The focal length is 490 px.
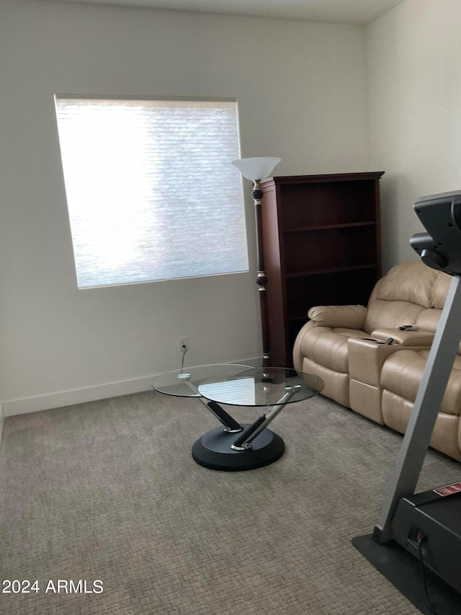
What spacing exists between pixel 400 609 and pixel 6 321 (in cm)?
308

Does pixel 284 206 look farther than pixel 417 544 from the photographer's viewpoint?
Yes

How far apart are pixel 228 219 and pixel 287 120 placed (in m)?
0.98

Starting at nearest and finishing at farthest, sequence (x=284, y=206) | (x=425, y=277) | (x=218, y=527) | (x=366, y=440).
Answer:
(x=218, y=527) < (x=366, y=440) < (x=425, y=277) < (x=284, y=206)

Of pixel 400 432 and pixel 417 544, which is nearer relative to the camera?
pixel 417 544

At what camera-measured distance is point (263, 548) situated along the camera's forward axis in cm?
189

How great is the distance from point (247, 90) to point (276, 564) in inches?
138

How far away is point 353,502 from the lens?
2152mm

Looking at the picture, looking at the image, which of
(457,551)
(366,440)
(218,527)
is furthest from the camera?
(366,440)

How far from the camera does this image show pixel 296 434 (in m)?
2.91

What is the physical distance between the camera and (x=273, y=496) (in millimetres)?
2244

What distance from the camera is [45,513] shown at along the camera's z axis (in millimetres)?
2254

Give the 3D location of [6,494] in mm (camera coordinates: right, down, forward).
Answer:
(-1117, 929, 2453)

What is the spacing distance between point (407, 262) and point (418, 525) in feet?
8.64

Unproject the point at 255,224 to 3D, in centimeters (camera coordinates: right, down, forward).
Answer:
(21, -70, 415)

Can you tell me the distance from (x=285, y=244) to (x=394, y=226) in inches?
38.4

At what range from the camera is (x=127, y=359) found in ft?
12.9

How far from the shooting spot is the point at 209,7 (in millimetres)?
3719

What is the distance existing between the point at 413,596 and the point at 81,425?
2340mm

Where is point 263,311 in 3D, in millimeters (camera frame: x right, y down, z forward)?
(271, 36, 4074)

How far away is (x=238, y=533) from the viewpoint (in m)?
2.00

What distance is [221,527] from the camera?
2.05 m

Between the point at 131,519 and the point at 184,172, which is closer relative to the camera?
the point at 131,519
